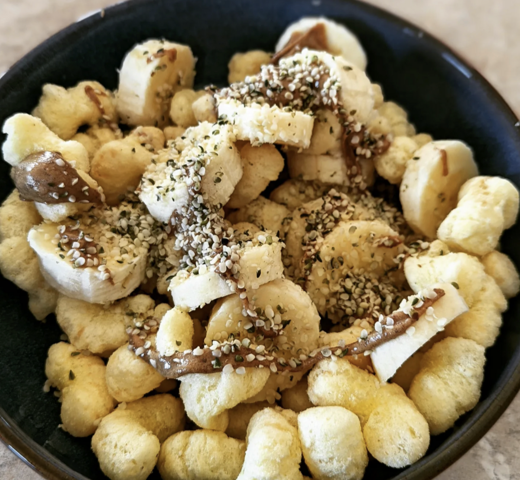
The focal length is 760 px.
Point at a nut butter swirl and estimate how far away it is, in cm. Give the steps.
Position in the image: (272, 361)
Opposite edges: (153, 366), (444, 293)
Span in the image = sqrt((444 - 153)^2 + (366 - 293)^2) = 300 px
True span ≈ 7.8 cm
Depth = focal length * true span / span in the image = 760 * 7.8 / 300 = 19.8 cm
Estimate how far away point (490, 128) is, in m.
0.242
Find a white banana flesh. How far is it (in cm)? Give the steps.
Position in the image: (88, 275)
Opposite edges: (29, 243), (136, 287)
Span in the image = sqrt((136 - 29)^2 + (287 - 243)^2) = 116 px
True span ≈ 3.2 cm
Depth = focal length * true span / span in the image = 760 * 3.2 / 116 = 21.0 cm
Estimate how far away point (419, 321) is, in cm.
19.5
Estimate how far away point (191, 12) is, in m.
0.267
